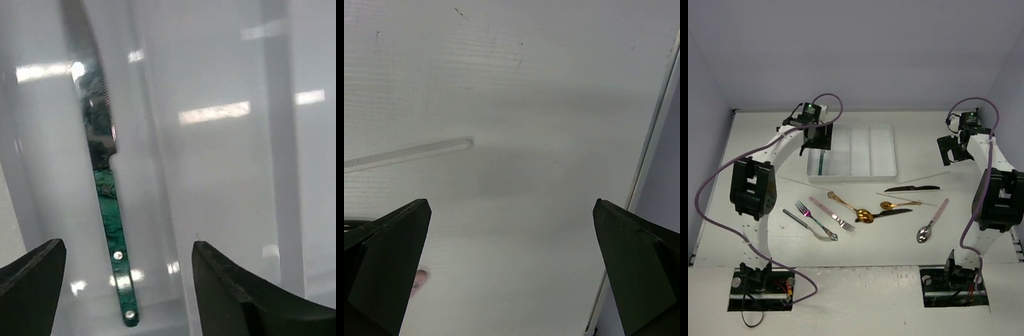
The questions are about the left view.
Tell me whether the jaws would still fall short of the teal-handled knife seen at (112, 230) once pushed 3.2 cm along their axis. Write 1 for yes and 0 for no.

1

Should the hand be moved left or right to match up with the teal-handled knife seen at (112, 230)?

Easy: left.

